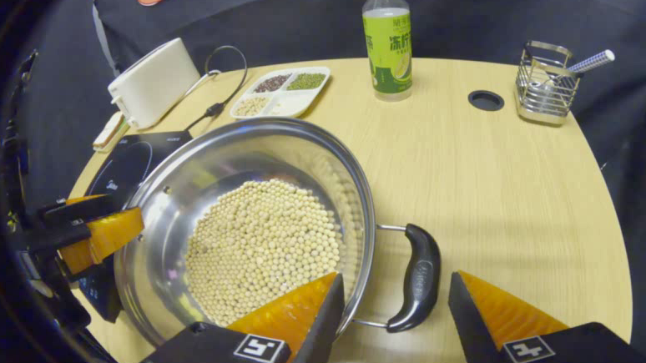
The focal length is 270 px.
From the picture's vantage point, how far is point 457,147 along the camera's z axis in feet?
0.953

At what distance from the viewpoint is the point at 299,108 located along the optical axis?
0.398 m

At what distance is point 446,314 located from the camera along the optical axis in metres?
0.181

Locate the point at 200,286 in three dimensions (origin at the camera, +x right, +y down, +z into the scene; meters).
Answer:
(-0.140, 0.124, 0.248)

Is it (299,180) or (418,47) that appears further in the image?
(418,47)

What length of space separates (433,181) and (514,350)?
23.6 centimetres

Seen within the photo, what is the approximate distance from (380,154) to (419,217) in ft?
0.347

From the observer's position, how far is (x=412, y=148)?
30.9 cm

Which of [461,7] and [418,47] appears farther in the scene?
[418,47]

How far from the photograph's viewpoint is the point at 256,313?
0.105 metres

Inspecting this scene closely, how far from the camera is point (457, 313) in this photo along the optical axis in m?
0.107

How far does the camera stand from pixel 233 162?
29.9cm

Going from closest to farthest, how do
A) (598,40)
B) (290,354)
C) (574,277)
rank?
(290,354) → (574,277) → (598,40)

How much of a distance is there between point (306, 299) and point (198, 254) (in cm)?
20.9

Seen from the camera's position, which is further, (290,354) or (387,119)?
(387,119)

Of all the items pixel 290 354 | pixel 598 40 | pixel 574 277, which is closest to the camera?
pixel 290 354

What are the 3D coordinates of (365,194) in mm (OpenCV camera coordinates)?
(29, 10, 181)

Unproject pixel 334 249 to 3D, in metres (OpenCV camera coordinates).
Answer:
(0.008, 0.070, 0.234)

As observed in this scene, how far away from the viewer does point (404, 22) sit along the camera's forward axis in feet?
0.902

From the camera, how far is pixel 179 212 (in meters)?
0.292

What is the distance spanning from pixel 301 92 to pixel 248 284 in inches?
13.07

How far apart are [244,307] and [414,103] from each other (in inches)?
14.63

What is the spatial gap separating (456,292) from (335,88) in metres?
0.414
